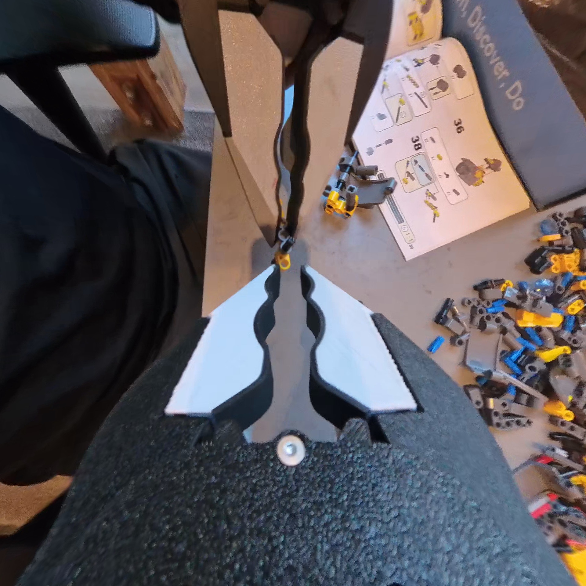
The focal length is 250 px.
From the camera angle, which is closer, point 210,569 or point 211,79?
point 210,569

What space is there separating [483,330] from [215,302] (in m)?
0.222

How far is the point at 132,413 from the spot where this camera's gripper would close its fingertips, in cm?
10.9

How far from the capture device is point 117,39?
0.837ft

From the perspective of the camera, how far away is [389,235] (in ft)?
0.712

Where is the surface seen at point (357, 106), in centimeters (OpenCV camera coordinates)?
(3.3, -9.5, 12.5)

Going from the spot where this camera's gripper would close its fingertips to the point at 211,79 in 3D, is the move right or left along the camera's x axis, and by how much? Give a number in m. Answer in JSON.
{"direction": "left", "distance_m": 0.033}

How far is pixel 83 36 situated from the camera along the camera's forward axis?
0.823 ft

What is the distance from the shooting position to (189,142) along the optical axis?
949mm

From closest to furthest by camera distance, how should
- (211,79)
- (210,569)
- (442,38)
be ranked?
(210,569) < (211,79) < (442,38)

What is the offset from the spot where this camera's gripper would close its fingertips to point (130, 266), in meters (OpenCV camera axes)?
(-0.160, -0.012, 0.091)

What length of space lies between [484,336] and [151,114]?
115.1 cm

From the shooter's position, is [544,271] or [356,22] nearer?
[356,22]

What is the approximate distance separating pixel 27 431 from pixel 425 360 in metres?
0.289

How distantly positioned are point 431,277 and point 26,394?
328mm

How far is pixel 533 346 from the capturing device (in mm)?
200

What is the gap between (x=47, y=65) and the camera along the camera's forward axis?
26.5 centimetres

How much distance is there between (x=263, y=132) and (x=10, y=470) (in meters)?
0.347

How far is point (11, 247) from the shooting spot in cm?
16.4

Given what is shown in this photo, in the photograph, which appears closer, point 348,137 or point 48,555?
point 48,555

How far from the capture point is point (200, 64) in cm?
9.8

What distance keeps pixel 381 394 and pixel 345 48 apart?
0.476 ft

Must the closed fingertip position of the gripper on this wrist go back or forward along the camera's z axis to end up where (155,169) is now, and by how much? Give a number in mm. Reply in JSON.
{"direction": "forward", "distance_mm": 171}

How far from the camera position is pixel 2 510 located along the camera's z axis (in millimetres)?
775

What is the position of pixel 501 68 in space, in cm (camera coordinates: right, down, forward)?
(17.2, -18.5, 20.3)

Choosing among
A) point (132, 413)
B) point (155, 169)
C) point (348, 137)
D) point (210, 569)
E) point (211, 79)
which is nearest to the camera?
point (210, 569)

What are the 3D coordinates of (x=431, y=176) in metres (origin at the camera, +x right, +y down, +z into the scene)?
(0.124, -0.105, 0.221)
